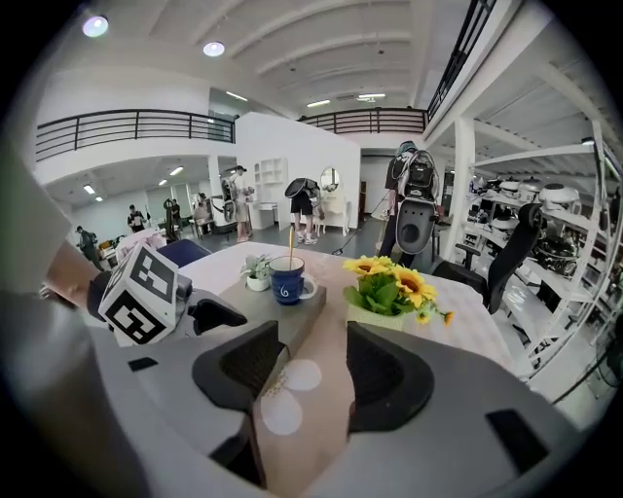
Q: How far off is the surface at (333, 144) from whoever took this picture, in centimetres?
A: I'd estimate 293.2 cm.
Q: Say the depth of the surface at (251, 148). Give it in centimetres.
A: That's 367.9 cm.
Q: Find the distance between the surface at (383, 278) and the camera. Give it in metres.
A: Close to 0.257 m.
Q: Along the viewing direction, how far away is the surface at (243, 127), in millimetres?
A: 3512 mm from the camera.
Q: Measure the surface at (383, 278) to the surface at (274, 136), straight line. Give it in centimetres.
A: Looks like 452.8 cm.
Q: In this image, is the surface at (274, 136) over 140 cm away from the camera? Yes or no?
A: yes
